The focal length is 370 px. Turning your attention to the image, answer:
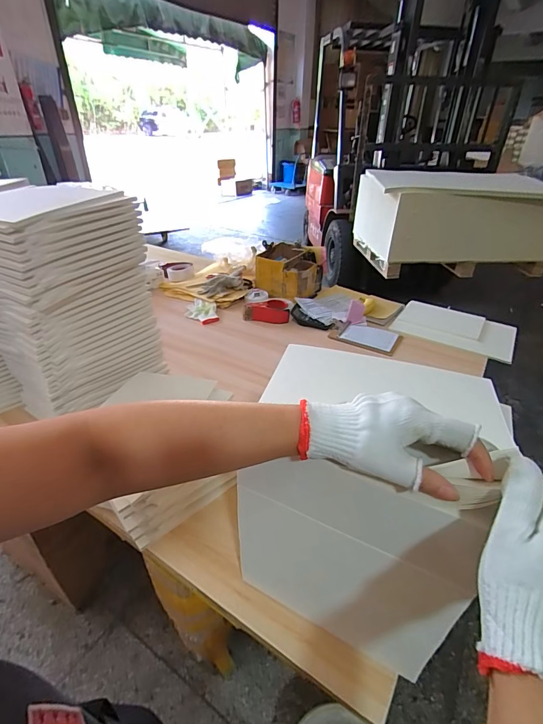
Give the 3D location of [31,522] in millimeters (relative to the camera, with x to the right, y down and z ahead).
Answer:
(-178, 118, 273)

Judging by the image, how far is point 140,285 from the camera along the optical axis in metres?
0.800

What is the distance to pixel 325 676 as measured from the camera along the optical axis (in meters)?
0.480

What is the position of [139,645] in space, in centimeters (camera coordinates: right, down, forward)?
(-41.4, 88.7, 115.2)

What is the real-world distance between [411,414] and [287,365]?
0.253 m

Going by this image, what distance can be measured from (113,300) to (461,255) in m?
1.940

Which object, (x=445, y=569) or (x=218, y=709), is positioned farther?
(x=218, y=709)

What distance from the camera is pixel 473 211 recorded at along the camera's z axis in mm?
1879

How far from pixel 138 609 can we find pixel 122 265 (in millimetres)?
1149

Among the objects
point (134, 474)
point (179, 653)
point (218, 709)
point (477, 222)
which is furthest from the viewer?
point (477, 222)

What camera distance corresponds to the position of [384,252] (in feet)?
7.301

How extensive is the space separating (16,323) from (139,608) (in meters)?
1.070

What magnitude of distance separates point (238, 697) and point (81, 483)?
1.157 meters

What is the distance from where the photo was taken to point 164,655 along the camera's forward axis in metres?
1.135

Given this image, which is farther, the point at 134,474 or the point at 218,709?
the point at 218,709

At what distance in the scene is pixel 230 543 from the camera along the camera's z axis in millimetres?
617

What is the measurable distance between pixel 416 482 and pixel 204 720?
3.904 ft

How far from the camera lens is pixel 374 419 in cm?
31.5

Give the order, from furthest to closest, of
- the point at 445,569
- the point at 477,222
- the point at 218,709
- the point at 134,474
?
the point at 477,222 > the point at 218,709 > the point at 445,569 > the point at 134,474

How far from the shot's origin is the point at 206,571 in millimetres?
584

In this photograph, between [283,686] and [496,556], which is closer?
[496,556]

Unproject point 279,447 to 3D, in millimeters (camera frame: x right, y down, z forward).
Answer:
(7, 76, 325)

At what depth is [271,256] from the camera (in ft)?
4.979
